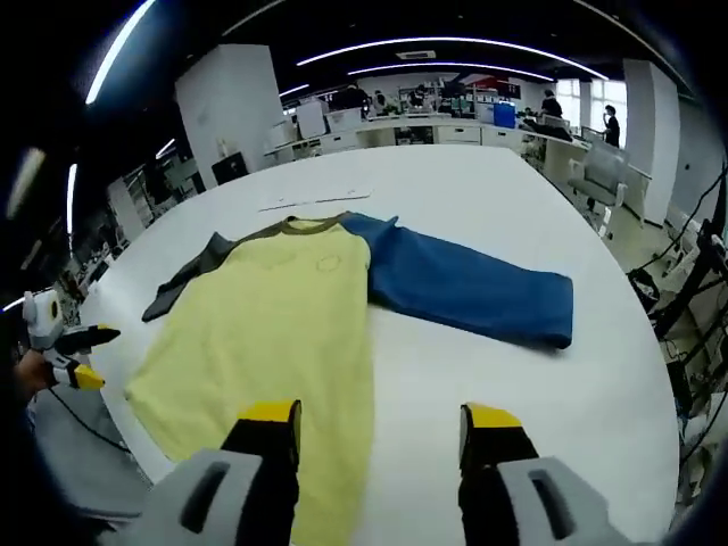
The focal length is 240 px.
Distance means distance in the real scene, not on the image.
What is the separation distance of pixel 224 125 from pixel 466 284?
3029mm

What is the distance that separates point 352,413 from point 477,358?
110 millimetres

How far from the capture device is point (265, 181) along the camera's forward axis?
32.05 inches

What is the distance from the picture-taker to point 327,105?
192.2 centimetres

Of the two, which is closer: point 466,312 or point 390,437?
point 390,437

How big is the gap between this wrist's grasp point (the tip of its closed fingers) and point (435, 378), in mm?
63

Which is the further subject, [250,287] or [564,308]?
[250,287]

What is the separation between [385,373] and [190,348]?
0.800 ft

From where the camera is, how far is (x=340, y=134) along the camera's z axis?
6.268ft

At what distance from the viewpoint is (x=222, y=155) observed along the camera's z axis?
2002 millimetres

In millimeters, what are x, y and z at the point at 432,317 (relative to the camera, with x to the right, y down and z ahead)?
(54, 23, 220)

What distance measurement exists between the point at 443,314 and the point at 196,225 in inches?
32.28

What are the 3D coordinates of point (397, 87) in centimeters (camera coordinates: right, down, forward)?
(55.3, -502.2, 422.0)

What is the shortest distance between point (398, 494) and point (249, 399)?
0.146 metres

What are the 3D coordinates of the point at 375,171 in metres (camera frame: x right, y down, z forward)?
(0.003, -0.338, 0.605)

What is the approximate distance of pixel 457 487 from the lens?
0.112 metres

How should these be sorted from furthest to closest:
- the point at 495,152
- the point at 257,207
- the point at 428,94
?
the point at 428,94 > the point at 495,152 > the point at 257,207

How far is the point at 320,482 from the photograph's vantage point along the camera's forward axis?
12.5 centimetres

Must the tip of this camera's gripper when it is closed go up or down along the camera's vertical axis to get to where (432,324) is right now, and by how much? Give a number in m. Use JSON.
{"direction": "up", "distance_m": 0.026}

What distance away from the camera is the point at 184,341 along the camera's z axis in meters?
0.241

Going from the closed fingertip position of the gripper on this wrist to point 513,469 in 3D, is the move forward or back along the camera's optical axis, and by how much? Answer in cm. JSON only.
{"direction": "back", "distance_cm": 8.0}

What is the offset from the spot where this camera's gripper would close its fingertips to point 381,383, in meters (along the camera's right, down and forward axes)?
(-0.006, 0.016, 0.053)

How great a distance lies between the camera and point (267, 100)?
2.148 m

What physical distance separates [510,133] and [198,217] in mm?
2366

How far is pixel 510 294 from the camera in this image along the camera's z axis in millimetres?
219

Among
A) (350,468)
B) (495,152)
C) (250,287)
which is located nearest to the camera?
(350,468)

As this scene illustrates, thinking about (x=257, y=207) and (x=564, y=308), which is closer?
(x=564, y=308)
